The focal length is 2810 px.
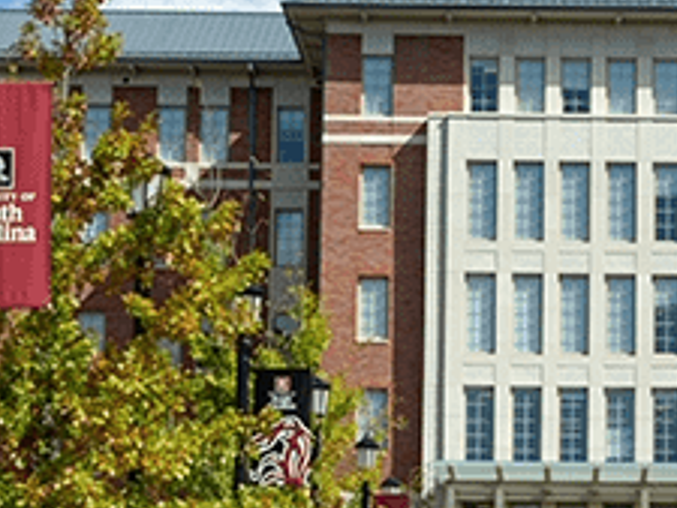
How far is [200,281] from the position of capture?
30.7 metres

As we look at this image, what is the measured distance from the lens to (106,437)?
93.3ft

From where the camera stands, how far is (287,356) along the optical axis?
5641 centimetres

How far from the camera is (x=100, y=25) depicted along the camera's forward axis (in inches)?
1236

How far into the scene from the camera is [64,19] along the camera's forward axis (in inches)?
1219

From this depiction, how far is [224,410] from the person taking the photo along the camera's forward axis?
3495 centimetres

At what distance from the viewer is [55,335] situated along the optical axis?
28.6m
